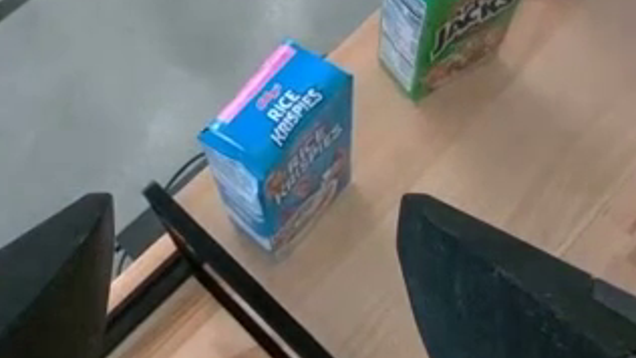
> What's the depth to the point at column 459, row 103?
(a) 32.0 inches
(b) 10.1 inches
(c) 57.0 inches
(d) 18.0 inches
d
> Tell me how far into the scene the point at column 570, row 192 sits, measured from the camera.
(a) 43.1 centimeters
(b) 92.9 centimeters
a
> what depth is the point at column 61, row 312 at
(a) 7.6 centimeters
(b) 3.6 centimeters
a
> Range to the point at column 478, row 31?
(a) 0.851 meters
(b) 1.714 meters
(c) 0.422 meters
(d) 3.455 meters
c
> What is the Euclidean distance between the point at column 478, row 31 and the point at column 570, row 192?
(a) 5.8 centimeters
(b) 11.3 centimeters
b
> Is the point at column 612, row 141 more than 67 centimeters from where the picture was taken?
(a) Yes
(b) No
b
